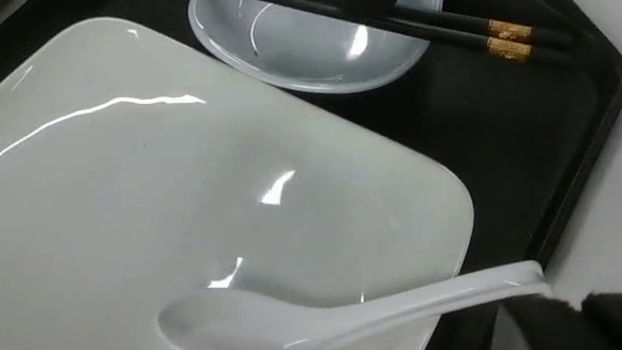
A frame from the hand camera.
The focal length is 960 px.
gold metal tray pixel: not in frame
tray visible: 1
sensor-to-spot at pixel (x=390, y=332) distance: 16.0 inches
